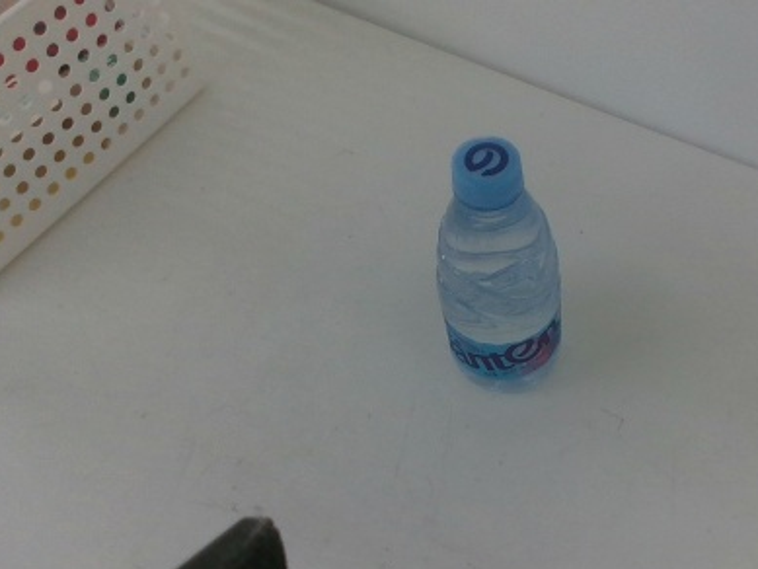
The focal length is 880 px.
Side to side, the width of the bottle near x=495, y=242 is about 5.7 cm.
The estimated width of the blue cap near x=488, y=174 is 2.9 cm.
The depth of the blue cap near x=488, y=174 is 37.2 cm.
